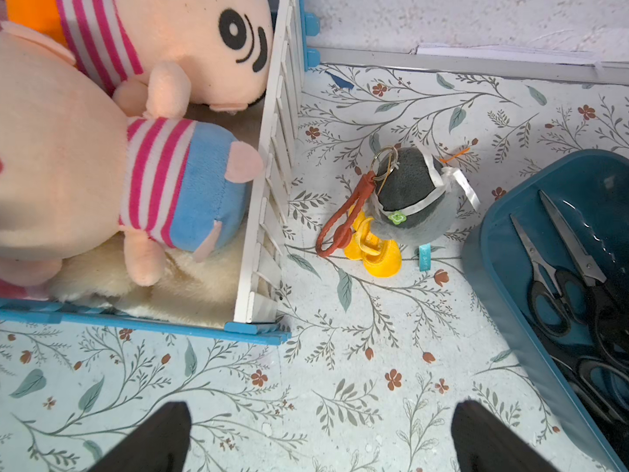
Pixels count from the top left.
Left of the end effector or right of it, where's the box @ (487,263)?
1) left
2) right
2) right
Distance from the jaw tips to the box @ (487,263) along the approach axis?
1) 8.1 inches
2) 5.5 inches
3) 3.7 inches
2) 5.5 inches
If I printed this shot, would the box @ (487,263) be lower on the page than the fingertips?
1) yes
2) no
2) no
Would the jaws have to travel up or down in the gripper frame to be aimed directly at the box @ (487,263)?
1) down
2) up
1) down
